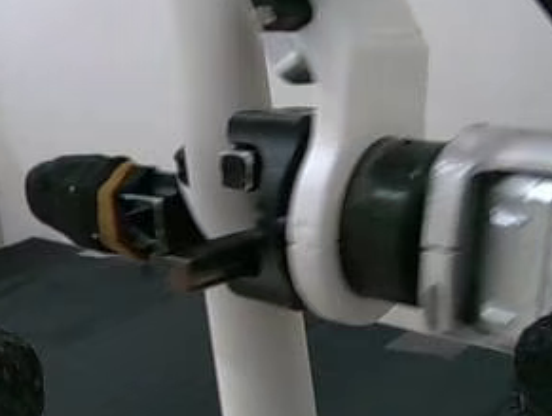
Pick the farther one: pixel <21, 405> or pixel <209, 29>. Tell me briefly. I think pixel <209, 29>.
Tell me how far into the scene pixel <386, 236> sits, measured from the camera. Round it. Tell me briefly. It's about 19 cm away.
Please report the distance between the lens and pixel <238, 225>. Round it. Tell me briefly. Approximately 23 cm.
